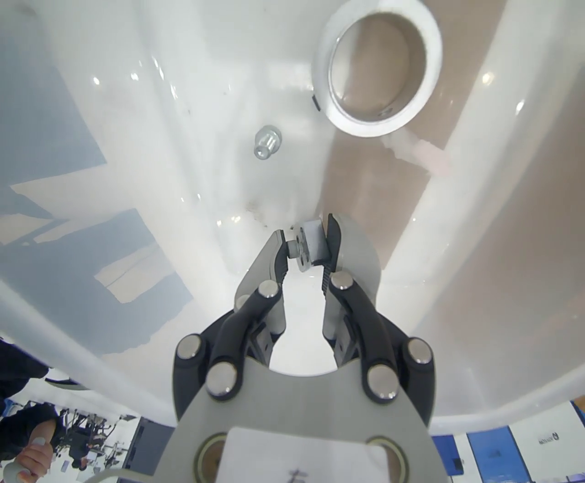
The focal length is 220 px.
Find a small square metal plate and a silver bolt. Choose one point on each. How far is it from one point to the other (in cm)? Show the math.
Small square metal plate: pixel (311, 237), depth ≈ 11.8 cm
Silver bolt: pixel (267, 141), depth ≈ 11.3 cm
Offset across the image ≈ 5.5 cm
Depth offset = 11.8 - 11.3 = 0.5 cm
Straight-line distance = √(offset across the image² + depth offset²) = √(5.5² + 0.5²) = 5.5 cm
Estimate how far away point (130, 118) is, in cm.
10.3
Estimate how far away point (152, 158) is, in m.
0.116
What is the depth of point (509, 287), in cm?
13.1
